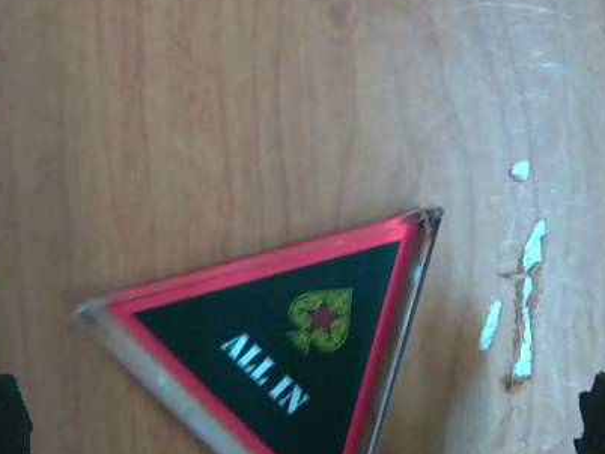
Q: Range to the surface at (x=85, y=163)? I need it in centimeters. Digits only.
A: 11.2
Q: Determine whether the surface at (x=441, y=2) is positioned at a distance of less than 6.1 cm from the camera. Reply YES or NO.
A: NO
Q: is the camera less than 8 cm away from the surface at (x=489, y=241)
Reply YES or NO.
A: NO
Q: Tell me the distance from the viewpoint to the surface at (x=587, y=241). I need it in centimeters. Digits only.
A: 12.0
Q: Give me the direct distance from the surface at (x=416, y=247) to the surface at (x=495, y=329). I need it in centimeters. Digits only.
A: 2.4
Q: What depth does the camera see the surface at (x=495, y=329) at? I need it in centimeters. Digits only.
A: 12.0
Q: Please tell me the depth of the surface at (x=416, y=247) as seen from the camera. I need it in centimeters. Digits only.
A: 11.7
